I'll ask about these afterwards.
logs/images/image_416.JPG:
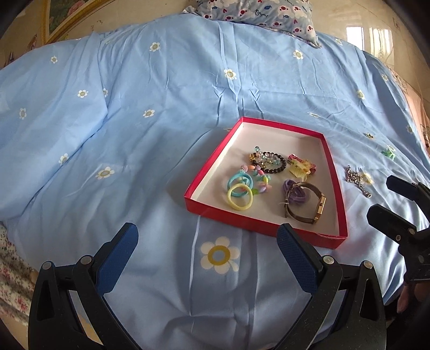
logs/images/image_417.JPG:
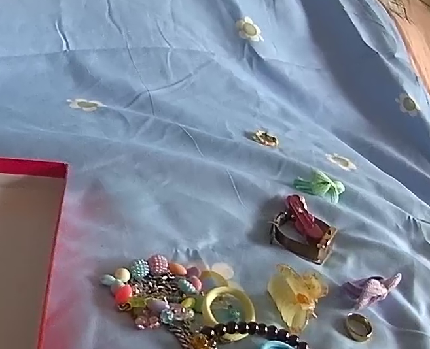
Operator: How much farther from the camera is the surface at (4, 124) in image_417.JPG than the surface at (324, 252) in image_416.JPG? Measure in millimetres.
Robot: 248 mm
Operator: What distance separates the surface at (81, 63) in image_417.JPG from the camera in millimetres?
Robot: Approx. 532 mm
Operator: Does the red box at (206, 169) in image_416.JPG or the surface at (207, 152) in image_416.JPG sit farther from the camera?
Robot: The surface at (207, 152) in image_416.JPG
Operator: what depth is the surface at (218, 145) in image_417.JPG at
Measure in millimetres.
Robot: Approx. 446 mm
